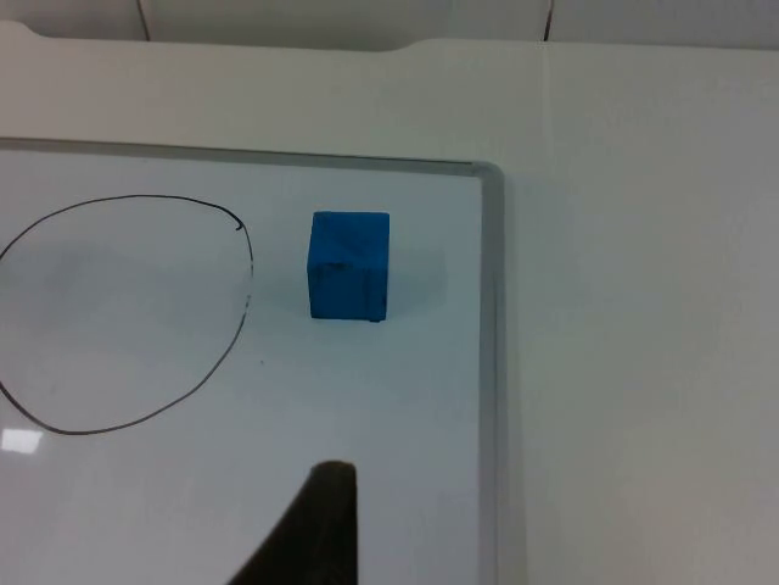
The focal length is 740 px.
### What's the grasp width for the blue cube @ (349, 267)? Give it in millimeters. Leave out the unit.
49

